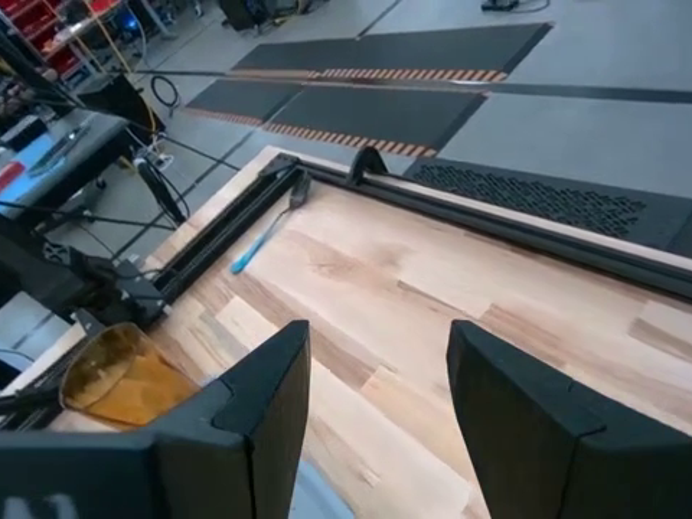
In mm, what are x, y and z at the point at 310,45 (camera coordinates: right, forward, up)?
(-334, 4368, 1997)

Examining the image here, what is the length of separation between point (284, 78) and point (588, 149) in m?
2.892

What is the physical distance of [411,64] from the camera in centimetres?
315.6

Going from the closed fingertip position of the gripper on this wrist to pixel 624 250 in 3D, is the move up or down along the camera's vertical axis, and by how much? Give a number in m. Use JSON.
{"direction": "up", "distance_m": 0.029}

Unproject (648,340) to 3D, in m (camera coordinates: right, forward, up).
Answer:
(0.250, 0.389, -0.068)

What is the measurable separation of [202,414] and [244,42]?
6105 millimetres

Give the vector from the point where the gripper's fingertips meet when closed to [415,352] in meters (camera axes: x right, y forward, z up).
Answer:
(0.063, 0.369, -0.075)

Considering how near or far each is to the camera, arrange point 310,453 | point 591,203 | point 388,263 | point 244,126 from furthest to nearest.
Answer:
1. point 244,126
2. point 591,203
3. point 388,263
4. point 310,453

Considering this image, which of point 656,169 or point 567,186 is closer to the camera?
point 567,186

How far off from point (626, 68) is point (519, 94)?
0.459 m

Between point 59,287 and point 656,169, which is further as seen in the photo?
point 656,169

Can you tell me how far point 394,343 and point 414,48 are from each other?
324.9 cm

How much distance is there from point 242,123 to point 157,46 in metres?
3.585

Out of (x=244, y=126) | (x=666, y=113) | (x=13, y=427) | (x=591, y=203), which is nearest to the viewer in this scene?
(x=13, y=427)

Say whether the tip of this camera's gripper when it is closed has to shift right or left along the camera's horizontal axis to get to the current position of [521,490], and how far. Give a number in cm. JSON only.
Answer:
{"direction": "right", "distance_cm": 2.0}

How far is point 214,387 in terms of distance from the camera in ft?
0.236

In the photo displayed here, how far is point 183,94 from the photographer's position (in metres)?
5.157

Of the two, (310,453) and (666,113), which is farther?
(666,113)

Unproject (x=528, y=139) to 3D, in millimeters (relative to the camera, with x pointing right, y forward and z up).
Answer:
(809, 2094, 534)

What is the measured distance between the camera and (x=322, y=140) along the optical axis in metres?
2.991

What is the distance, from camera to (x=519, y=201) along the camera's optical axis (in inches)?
37.24

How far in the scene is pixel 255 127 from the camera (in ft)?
11.921

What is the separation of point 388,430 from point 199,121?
4.399 m

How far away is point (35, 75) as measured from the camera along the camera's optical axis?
136.8cm

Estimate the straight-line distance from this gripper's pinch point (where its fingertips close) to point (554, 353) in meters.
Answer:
0.359

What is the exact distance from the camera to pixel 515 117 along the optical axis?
88.38 inches

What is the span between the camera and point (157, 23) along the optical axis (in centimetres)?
619.0
